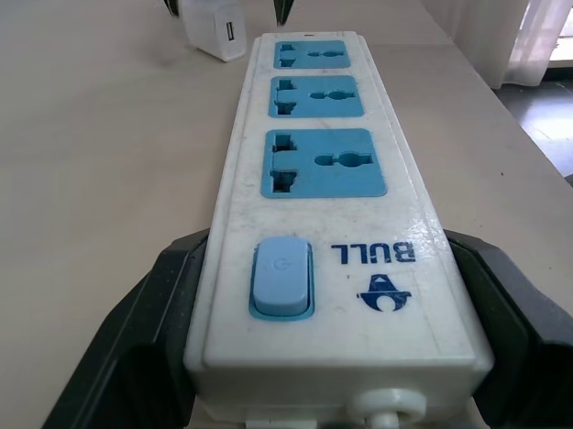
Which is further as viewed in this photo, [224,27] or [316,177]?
[224,27]

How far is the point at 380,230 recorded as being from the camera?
0.080 m

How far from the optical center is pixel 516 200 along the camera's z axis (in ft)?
0.453

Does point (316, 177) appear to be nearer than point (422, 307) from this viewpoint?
No

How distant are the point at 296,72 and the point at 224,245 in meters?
0.095

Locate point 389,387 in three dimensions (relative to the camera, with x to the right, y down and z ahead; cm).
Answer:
(1.9, 3.1, 6.5)

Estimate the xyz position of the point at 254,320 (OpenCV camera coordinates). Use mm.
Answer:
(-6, 19, 66)

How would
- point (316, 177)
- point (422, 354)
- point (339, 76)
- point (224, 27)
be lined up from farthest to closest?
point (224, 27) > point (339, 76) > point (316, 177) > point (422, 354)

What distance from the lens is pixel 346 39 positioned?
17.4 centimetres

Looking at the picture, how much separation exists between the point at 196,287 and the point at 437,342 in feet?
0.153

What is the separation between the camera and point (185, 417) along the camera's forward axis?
0.065 m

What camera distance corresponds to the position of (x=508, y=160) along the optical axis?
0.156 metres

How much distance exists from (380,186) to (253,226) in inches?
1.33

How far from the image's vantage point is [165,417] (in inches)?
2.49

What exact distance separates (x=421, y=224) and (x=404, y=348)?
2.9 centimetres

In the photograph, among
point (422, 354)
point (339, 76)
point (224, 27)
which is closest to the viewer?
point (422, 354)

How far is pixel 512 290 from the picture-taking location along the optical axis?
2.46 inches

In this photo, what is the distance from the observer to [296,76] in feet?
0.469

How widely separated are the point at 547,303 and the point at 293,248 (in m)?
0.046

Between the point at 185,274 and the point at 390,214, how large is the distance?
4.7 centimetres

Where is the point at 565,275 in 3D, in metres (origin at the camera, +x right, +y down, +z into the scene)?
(0.086, 0.019, 0.110)

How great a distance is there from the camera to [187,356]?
0.063 meters
